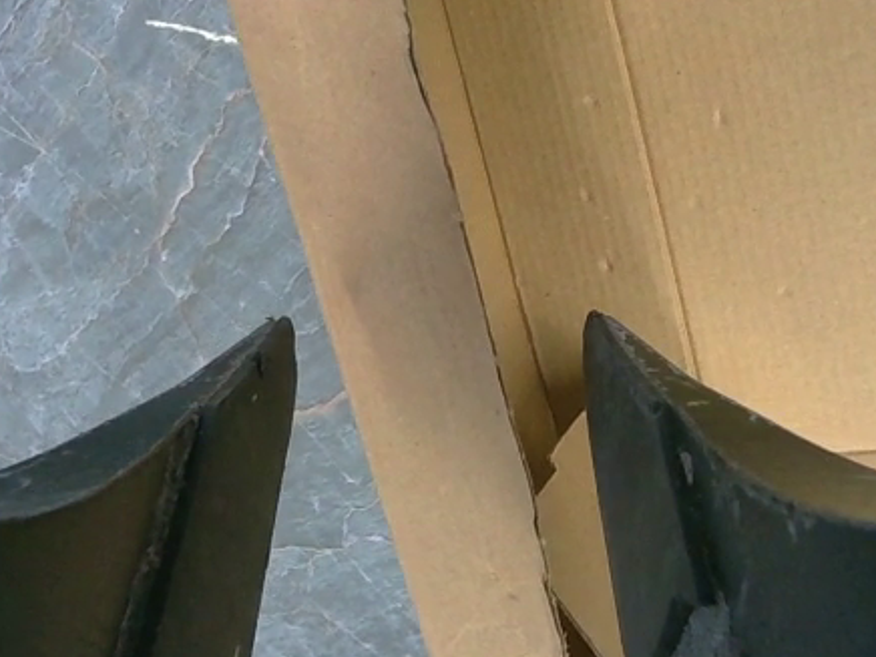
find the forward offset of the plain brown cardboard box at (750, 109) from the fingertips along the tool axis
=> 0.088 m
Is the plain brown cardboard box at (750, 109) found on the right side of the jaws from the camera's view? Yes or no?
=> Yes
